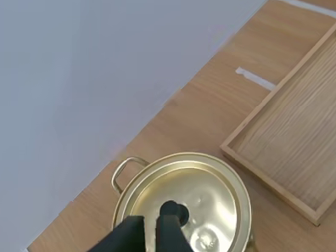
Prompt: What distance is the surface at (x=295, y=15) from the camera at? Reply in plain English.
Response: Looks like 55.2cm.

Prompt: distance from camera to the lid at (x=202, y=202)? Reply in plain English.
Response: The camera is 36.7cm from the lid at (x=202, y=202).

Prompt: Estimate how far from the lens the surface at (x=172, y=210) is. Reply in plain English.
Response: It's roughly 34.6cm from the lens.

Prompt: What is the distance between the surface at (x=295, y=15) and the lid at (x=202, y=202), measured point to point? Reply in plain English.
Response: approx 37.3cm

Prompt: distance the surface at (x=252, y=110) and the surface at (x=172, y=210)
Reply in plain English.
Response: I get 22.0cm.

